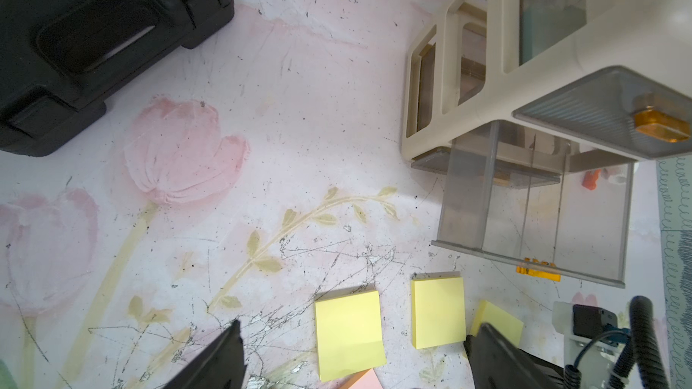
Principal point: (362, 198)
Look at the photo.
Give the vector from the gripper fingertips to the yellow sticky note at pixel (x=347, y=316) in inches, in the camera frame with x right, y down, z forward. (-0.5, 3.1, 7.8)
